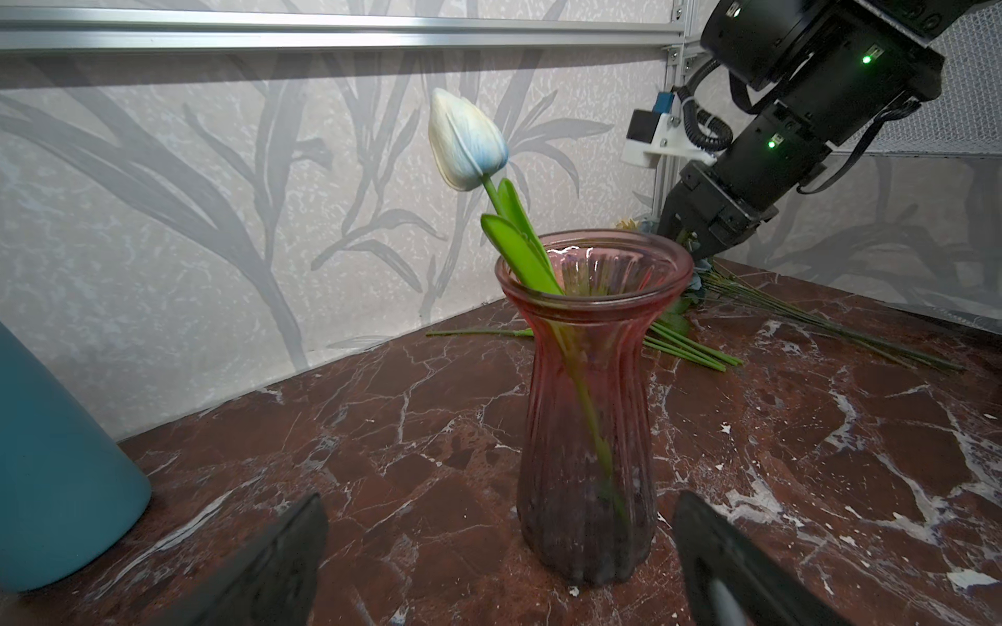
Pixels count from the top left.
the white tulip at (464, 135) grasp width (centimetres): 3.0
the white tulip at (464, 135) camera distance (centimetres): 16.1
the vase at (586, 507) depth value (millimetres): 218
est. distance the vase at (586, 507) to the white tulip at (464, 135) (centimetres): 21.0
